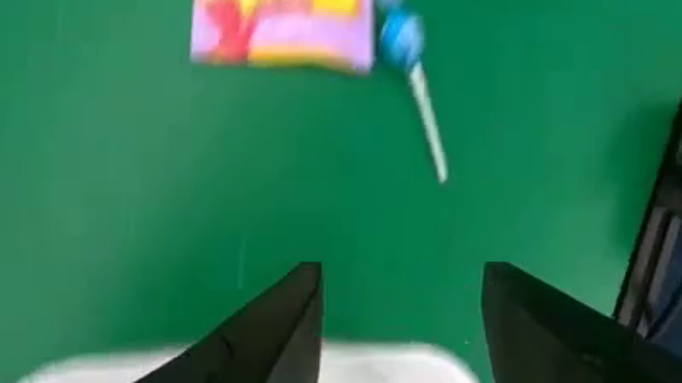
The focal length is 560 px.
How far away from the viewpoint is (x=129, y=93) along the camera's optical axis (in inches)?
9.09

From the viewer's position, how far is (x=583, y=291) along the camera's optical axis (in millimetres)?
282

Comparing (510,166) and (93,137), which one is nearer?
(93,137)

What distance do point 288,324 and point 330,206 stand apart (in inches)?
6.85

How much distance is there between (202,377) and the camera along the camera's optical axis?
62 mm

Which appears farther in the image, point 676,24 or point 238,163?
point 676,24

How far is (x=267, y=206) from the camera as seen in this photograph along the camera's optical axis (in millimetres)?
242

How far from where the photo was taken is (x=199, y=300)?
0.229m

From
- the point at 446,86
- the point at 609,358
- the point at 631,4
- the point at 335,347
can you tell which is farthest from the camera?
the point at 631,4

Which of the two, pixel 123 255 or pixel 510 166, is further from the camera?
pixel 510 166

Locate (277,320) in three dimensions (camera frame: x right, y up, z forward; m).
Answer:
(-0.009, -0.018, 0.078)

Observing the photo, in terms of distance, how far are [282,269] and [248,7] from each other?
0.381ft

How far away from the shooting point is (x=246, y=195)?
24.0 centimetres

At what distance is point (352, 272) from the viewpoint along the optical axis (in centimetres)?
24.9

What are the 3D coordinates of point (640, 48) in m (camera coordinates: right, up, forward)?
(0.167, 0.080, 0.310)

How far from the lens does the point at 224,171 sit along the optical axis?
23.8 cm

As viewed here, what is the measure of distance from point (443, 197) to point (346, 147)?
0.053 meters

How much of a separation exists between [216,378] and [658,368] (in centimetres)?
5.1

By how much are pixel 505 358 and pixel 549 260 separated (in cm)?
20.3

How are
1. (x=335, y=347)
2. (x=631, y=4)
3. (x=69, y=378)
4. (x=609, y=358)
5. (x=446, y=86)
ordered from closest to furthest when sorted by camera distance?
(x=609, y=358) < (x=69, y=378) < (x=335, y=347) < (x=446, y=86) < (x=631, y=4)

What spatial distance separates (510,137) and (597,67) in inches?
2.74

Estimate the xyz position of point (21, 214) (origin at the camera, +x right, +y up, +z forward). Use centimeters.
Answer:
(-12.6, -0.9, 21.4)

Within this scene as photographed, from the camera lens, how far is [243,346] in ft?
0.228
